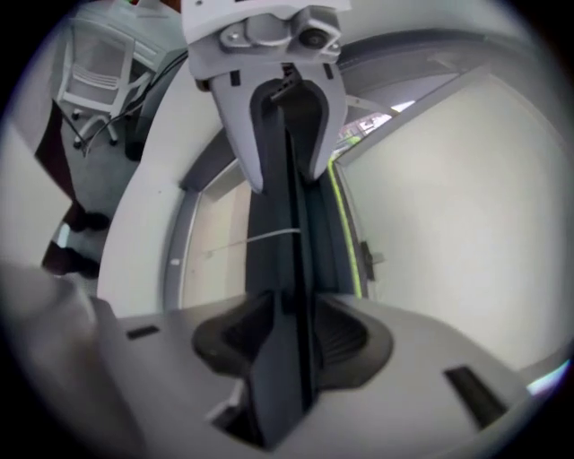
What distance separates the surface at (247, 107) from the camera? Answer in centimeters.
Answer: 7.3 centimeters, roughly.
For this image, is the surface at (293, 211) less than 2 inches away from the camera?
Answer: no
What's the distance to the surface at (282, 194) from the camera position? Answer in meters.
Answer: 0.149 meters or so.
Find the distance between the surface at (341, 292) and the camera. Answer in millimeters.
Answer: Around 105 millimeters.
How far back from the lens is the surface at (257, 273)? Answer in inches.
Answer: Somewhere near 5.9 inches.
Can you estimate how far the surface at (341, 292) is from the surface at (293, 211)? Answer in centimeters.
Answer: 9.0 centimeters
